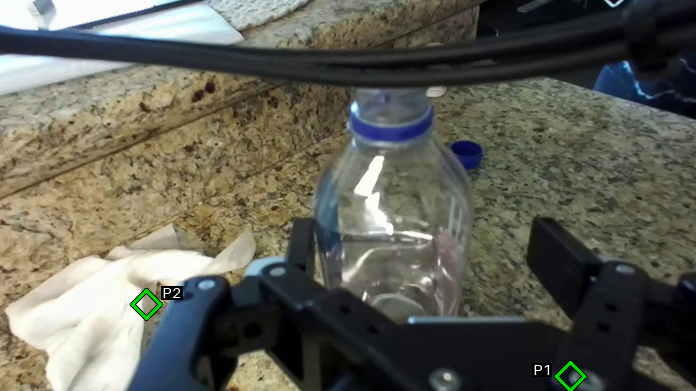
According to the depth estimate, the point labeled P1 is 7.0 cm from the camera.
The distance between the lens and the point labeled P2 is 27.3 cm.
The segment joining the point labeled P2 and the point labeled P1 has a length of 27.4 cm.
